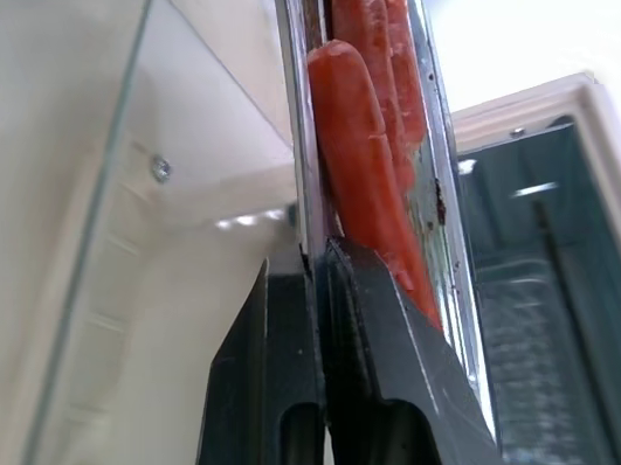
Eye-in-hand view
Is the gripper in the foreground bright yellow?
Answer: No, the gripper is black.
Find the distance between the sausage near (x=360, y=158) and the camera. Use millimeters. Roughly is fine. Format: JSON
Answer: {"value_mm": 101}
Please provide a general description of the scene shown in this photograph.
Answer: The view looks past the dark jaws of a gripper towards a narrow metal tray holding reddish, elongated items that resemble sausages. A pale, blurred surface and a clear panel edge appear on the left, while a dark recessed basin with a light rim is visible on the right.
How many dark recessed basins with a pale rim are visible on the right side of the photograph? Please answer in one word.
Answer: One
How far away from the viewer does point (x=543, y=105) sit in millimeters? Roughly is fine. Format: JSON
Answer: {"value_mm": 240}
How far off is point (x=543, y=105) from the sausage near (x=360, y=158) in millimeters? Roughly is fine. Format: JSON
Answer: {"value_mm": 183}
